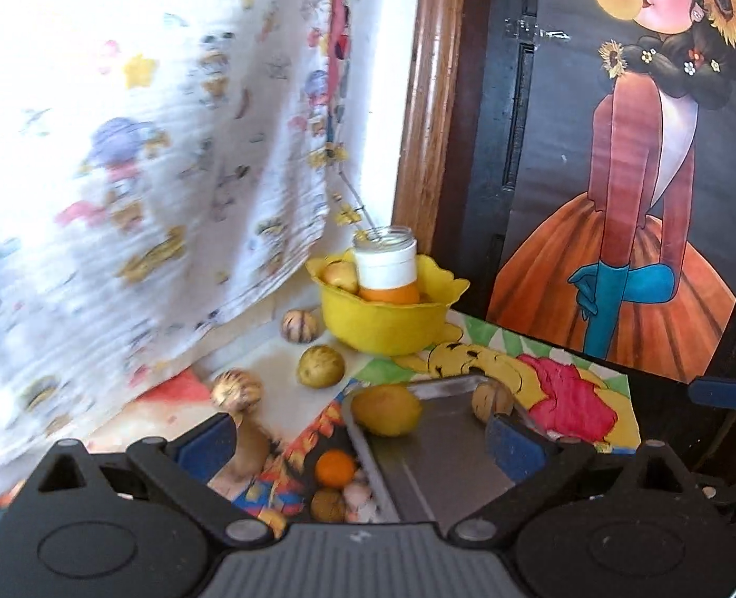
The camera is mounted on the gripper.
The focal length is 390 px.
Q1. For this image, determine the depth of the spot at pixel x=102, y=410. (in millimetres)
A1. Estimated at 283 millimetres.

Q2. Depth-wise, the spot at pixel x=157, y=247 or the spot at pixel x=356, y=435: which comes first?
A2. The spot at pixel x=157, y=247 is the nearer one.

Q3. Measured from the camera, is the spot at pixel x=325, y=370 farther than the spot at pixel x=529, y=262?
A3. No.

Q4. Depth reading at the spot at pixel x=523, y=464? (in millimetres)
A4. Depth: 107 millimetres.

Q5. If I drew a straight line from the spot at pixel x=523, y=464 to the spot at pixel x=157, y=247, how long would it be? (in millimetres)
A5. About 288 millimetres, straight-line.

